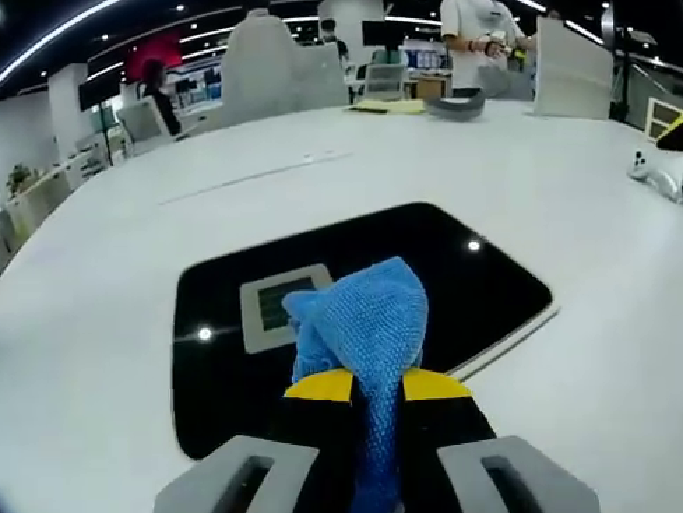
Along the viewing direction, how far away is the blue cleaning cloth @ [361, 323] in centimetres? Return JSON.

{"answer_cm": 11.9}

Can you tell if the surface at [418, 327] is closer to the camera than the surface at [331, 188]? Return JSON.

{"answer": true}

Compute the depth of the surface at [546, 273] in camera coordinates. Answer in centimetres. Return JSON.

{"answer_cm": 17.5}

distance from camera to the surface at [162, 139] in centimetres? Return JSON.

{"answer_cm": 164.1}

